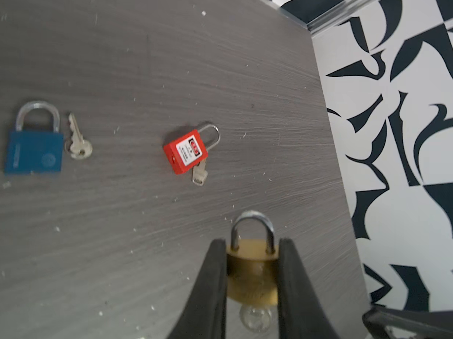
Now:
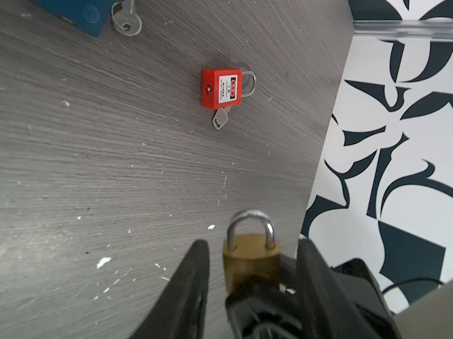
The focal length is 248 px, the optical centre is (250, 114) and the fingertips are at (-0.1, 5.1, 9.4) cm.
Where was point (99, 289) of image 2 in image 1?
out of view
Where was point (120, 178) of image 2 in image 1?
[125, 265]
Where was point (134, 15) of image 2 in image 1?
[82, 141]
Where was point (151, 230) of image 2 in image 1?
[174, 299]
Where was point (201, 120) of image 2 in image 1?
[181, 185]
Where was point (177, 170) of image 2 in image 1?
[177, 236]
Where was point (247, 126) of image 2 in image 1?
[232, 168]
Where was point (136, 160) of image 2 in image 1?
[134, 245]
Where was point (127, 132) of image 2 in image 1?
[116, 227]
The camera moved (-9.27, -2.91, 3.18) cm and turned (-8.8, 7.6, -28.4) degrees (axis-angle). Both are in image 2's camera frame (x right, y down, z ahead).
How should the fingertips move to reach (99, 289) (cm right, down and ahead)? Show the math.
Same point in image 1: out of view, so can't triangulate
Estimated depth ≈ 21.4 cm
Right of the camera ≈ -13.1 cm
Down from the camera ≈ 14.2 cm
From the fingertips = (right, down, depth) − fingertips = (-13.1, 14.2, 21.4) − (-0.1, 5.1, 9.4) = (-13.0, 9.1, 12.0) cm
Is that point where the fingertips would close? no
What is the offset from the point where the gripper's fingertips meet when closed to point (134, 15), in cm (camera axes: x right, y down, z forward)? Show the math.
Same point in image 1: (82, 141)
Lens distortion: small
With the camera's turn undone = (82, 141) rotated by (8.8, -7.6, 28.4) degrees = (44, 2)
Disparity in x = 44 − 134 = -90 px
Pixels from centre = 44 − 250 = -206 px
Depth = (focal length × move right − pixels from centre × move ahead) / disparity = (248 × (-9.27) − (-206) × 3.18) / (-90) = (-2298.96 − (-655.08)) / (-90) = -1643.88 / (-90) = 18.3 cm
Right of the camera ≈ -8.6 cm
Down from the camera ≈ -6.9 cm
From the fingertips = (right, down, depth) − fingertips = (-8.6, -6.9, 18.3) − (-0.1, 5.1, 9.4) = (-8.5, -12.0, 8.9) cm
Is that point where the fingertips would close? no
